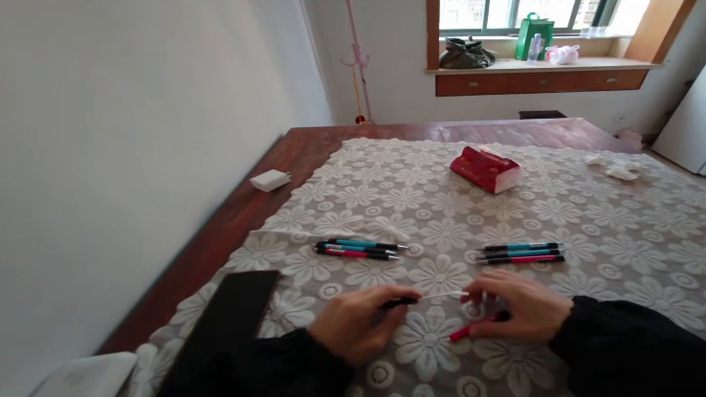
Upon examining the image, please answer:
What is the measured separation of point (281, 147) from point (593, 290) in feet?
2.761

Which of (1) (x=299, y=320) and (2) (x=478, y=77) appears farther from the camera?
(2) (x=478, y=77)

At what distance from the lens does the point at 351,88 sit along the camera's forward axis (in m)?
1.661

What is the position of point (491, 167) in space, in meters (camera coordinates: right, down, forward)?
(0.271, -0.079, 0.536)

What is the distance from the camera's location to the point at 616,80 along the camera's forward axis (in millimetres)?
1463

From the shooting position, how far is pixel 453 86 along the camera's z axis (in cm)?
169.1

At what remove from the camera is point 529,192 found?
53.1 centimetres

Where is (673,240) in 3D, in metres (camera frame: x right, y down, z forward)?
(0.508, 0.094, 0.374)

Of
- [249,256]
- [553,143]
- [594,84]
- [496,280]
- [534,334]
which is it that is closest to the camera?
[534,334]

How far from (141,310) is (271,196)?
289mm

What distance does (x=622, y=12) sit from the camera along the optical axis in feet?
4.909

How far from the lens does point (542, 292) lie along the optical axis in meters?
0.290

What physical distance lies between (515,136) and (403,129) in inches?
13.69

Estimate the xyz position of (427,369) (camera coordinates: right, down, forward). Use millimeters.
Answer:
(81, 239, 327)

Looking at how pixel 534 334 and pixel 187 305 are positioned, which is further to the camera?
pixel 187 305

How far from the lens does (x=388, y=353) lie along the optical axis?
35.3 centimetres

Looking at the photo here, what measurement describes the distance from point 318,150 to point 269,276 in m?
0.483

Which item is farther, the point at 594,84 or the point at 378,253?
the point at 594,84

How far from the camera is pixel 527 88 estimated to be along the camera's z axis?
158.5cm

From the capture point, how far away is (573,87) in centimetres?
154.0

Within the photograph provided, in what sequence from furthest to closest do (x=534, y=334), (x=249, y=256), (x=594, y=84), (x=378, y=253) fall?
(x=594, y=84)
(x=249, y=256)
(x=378, y=253)
(x=534, y=334)

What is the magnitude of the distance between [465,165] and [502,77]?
4.827 feet

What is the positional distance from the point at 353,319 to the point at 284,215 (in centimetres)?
33.0
